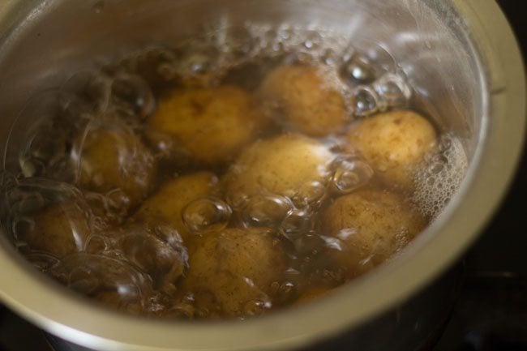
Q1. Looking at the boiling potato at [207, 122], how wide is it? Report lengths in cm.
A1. Maybe 3.5 cm.

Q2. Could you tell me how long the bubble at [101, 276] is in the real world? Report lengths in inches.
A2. 1.5 in or so.

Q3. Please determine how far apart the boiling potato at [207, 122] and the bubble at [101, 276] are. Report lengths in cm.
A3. About 9.6 cm apart.

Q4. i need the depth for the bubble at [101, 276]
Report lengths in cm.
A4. About 40.3 cm.

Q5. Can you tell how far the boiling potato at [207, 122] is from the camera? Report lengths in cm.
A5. The depth is 46.3 cm.

